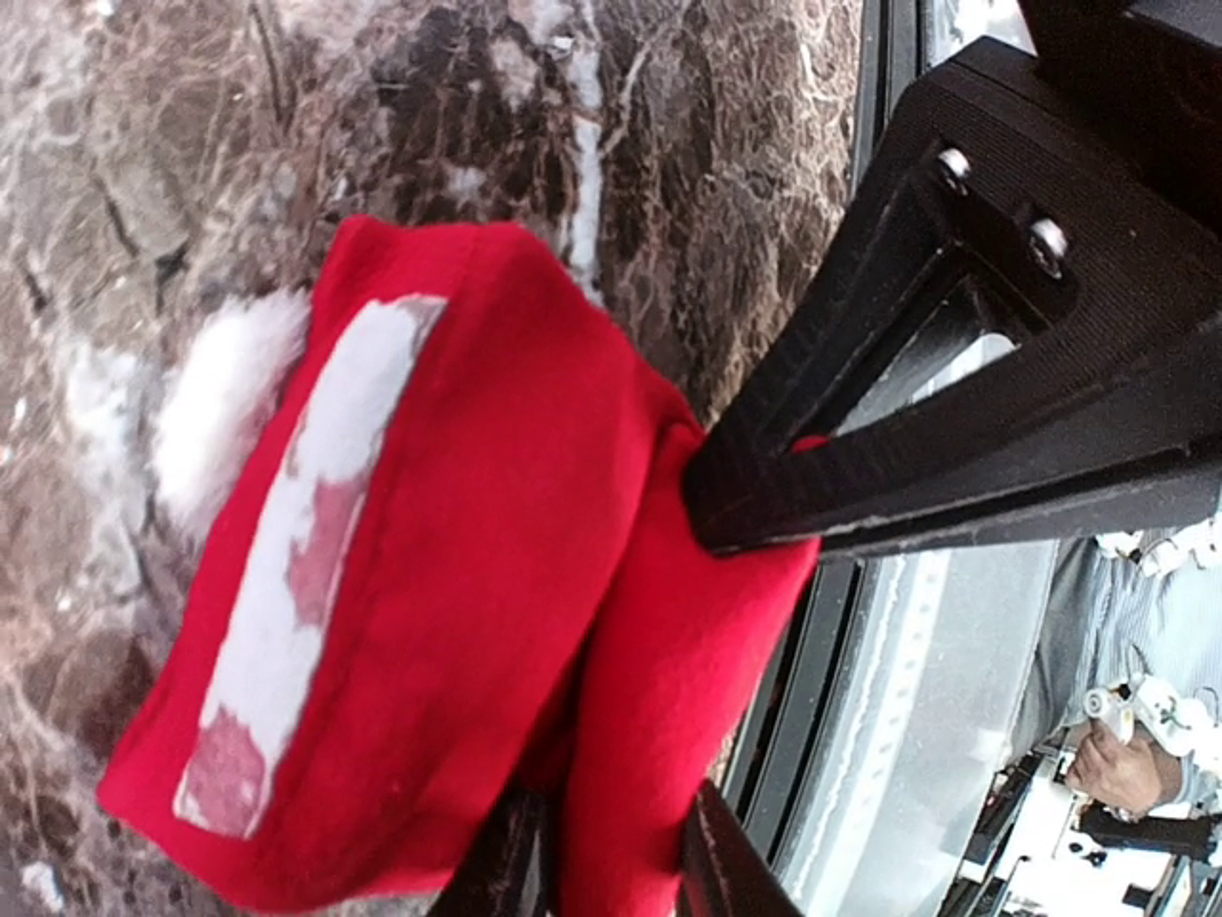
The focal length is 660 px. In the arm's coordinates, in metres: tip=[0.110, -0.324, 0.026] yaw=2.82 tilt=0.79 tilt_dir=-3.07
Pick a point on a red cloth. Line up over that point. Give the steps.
Red cloth: pixel (537, 629)
Where the gripper would land: (548, 765)
Gap right in the picture ≈ -0.013 m
Gap up in the picture ≈ 0.034 m
Picture right, in the arm's axes = (cos(yaw), sin(yaw)) = (cos(2.82), sin(2.82)) = (-0.949, 0.316)
Picture up, in the arm's axes = (-sin(yaw), cos(yaw)) = (-0.316, -0.949)
Move = gap right × picture right + gap up × picture up = -0.013 × (-0.949, 0.316) + 0.034 × (-0.316, -0.949) = (0.002, -0.036) m
New position = tip + move = (0.110, -0.324) + (0.002, -0.036) = (0.112, -0.360) m
Length of the move = √(0.002² + (-0.036)²) = 0.036 m
Lined up to begin with (within 0.02 m)? 0.036 ≥ 0.02, so no
